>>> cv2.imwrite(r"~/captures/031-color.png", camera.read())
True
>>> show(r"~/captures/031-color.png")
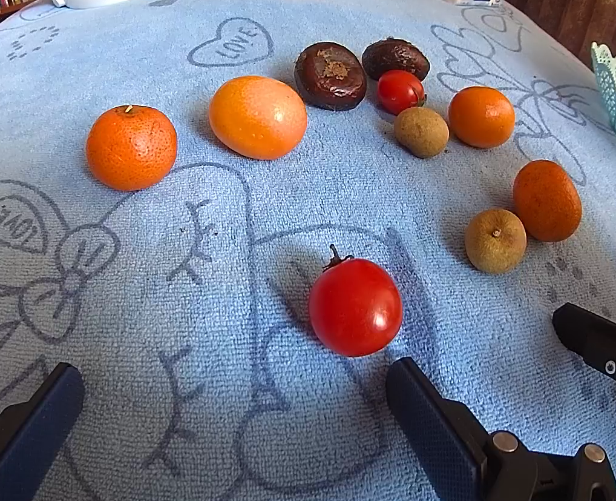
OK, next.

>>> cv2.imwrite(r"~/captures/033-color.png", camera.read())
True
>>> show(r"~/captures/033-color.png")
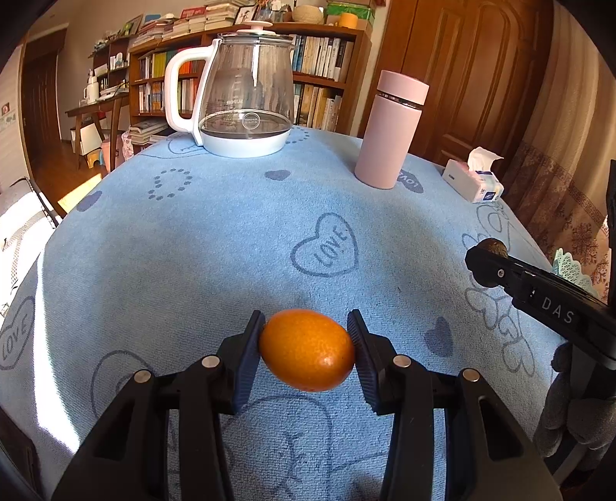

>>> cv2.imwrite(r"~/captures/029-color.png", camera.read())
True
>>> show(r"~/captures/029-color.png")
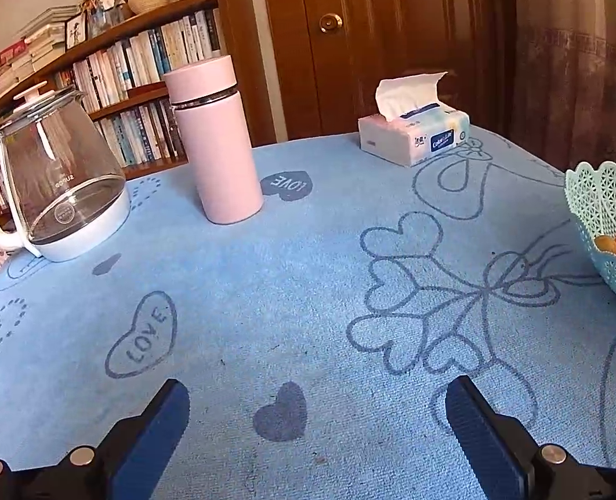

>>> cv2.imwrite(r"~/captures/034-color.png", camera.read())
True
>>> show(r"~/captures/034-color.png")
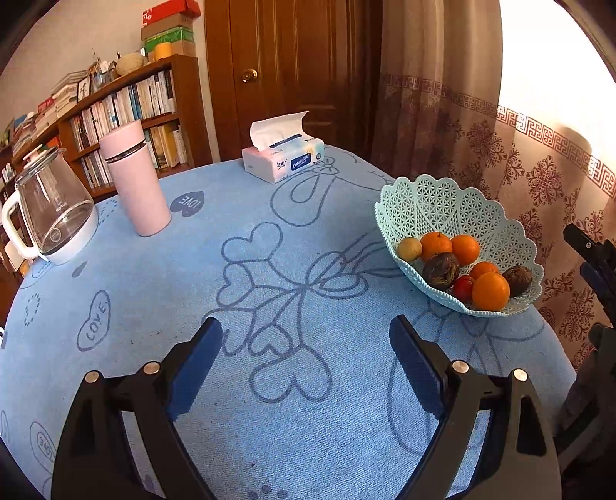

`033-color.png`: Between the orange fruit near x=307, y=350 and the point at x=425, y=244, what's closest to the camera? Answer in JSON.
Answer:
{"answer": "orange fruit near x=307, y=350"}
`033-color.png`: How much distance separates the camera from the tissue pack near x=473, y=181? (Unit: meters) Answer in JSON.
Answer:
{"answer_m": 0.345}
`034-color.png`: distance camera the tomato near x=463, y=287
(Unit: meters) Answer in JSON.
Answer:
{"answer_m": 0.190}
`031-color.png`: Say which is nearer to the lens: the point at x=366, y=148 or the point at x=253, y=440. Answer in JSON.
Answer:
{"answer": "point at x=253, y=440"}
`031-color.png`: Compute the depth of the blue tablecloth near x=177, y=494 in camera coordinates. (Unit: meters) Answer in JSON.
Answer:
{"answer_m": 0.081}
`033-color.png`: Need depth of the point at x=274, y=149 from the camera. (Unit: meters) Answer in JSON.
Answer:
{"answer_m": 0.324}
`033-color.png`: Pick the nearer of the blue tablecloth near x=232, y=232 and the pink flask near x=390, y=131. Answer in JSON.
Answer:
{"answer": "blue tablecloth"}
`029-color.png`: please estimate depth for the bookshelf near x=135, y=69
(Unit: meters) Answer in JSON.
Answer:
{"answer_m": 0.990}
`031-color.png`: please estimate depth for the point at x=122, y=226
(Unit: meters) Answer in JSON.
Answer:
{"answer_m": 0.134}
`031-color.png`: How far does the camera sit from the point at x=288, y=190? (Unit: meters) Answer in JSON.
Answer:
{"answer_m": 0.155}
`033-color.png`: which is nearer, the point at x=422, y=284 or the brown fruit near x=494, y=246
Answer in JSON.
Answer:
{"answer": "brown fruit near x=494, y=246"}
